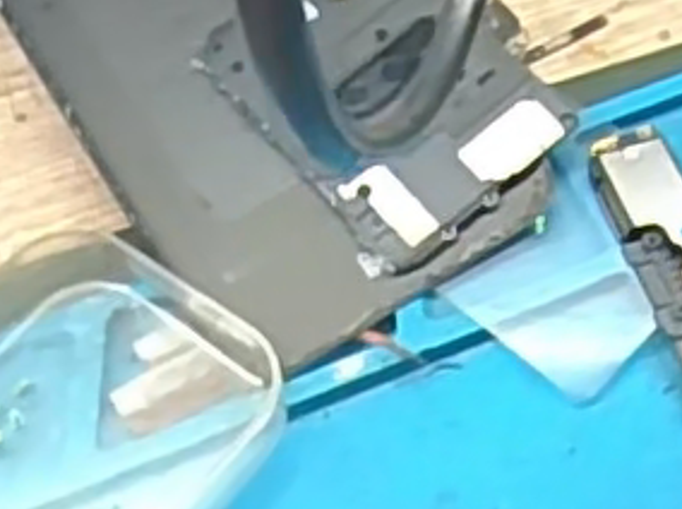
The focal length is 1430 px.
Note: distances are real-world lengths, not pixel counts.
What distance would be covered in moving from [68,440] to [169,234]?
4.6 cm

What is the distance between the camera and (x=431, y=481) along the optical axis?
0.258 m

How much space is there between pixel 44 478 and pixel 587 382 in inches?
3.97

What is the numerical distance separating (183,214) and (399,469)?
0.069 meters

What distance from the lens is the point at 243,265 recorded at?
11.10 inches

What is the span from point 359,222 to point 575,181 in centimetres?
4.5

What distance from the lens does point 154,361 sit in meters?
0.278

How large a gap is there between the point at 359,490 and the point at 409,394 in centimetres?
2.1

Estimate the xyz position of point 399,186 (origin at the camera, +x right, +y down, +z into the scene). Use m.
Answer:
(0.012, -0.013, 0.284)

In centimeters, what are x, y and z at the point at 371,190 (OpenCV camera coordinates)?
(0.6, -1.3, 28.5)

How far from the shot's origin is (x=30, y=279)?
28.6 centimetres

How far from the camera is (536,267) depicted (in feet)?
0.906

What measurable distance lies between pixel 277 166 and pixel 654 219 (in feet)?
0.248

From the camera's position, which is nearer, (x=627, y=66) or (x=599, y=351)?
(x=599, y=351)

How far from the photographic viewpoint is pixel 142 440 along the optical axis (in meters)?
0.265

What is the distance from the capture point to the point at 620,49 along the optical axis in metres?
0.320

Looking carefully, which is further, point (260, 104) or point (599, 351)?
point (260, 104)

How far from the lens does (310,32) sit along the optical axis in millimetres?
299

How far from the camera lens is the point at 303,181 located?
0.288 metres

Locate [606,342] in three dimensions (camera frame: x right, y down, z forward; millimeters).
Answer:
(50, 16, 267)
